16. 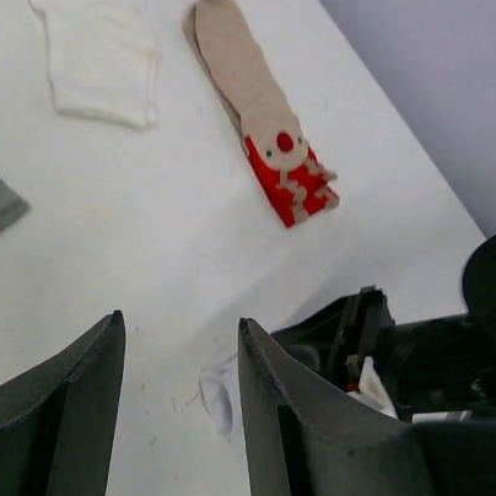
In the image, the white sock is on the left.
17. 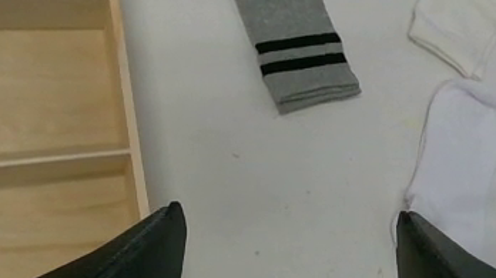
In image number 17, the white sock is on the right.
